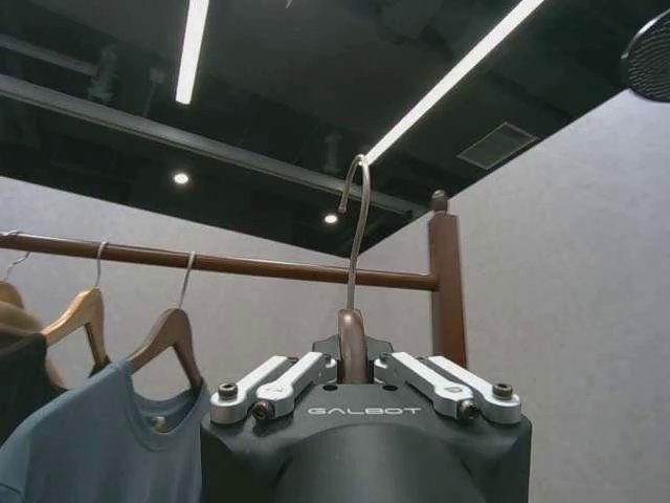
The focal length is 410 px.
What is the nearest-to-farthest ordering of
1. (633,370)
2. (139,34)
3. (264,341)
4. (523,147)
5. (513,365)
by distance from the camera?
1. (633,370)
2. (513,365)
3. (264,341)
4. (139,34)
5. (523,147)

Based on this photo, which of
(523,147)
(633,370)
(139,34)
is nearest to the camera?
(633,370)

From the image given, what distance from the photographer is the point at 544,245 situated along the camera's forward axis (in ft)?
4.268

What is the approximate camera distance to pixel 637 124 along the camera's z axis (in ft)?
3.775

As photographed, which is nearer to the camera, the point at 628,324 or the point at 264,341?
the point at 628,324

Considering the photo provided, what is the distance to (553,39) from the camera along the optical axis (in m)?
2.876

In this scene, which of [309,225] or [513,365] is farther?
[309,225]

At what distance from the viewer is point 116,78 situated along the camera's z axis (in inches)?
141.82

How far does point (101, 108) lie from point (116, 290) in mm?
2371

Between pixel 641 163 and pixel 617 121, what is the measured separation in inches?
6.72

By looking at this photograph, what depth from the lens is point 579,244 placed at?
120.6 centimetres

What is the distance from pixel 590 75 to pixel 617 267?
291.4cm

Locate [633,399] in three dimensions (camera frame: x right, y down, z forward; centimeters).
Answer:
(74.7, 35.7, 99.6)

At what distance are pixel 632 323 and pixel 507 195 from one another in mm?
602

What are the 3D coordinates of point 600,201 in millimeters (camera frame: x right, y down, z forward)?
(790, -154, 1186)

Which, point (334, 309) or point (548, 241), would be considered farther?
point (334, 309)

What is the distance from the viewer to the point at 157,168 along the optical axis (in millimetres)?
4093

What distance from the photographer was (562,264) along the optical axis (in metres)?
1.234

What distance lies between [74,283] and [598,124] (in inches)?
89.28

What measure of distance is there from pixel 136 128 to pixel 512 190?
342.4 centimetres

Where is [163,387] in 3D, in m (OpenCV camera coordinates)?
(-0.829, 0.662, 2.031)

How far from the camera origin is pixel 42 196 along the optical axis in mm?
1985

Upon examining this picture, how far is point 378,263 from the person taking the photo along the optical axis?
7.513 feet
